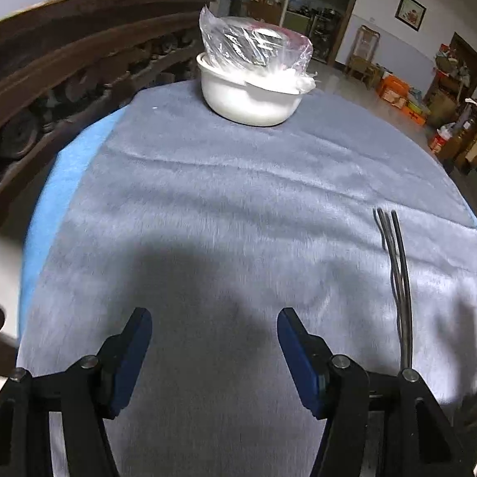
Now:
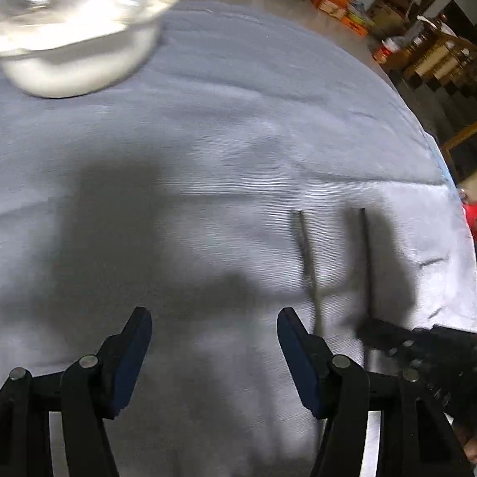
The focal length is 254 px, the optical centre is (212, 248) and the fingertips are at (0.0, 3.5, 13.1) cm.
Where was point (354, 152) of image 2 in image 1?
[406, 192]
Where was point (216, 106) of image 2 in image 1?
[329, 151]
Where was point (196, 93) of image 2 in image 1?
[317, 142]
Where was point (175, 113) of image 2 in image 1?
[309, 150]
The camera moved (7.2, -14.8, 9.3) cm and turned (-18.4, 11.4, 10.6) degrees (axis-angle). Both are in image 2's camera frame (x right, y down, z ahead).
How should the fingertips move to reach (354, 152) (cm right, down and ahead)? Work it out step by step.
In image 1: (406, 192)
Lens distortion: too large to triangulate
Depth ≈ 23.9 cm
Right of the camera ≈ 16.0 cm
Down from the camera ≈ -10.8 cm
From the fingertips = (right, down, depth) - fingertips = (16.0, -10.8, 23.9) - (0.0, 3.5, 13.1) = (16.0, -14.3, 10.8) cm
Is that point where the fingertips would close? no
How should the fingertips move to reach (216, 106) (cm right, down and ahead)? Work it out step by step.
In image 1: (329, 151)
Lens distortion: too large to triangulate
Depth ≈ 20.6 cm
Right of the camera ≈ 0.3 cm
Down from the camera ≈ -13.0 cm
From the fingertips = (right, down, depth) - fingertips = (0.3, -13.0, 20.6) - (0.0, 3.5, 13.1) = (0.3, -16.5, 7.5) cm
Is that point where the fingertips would close? no
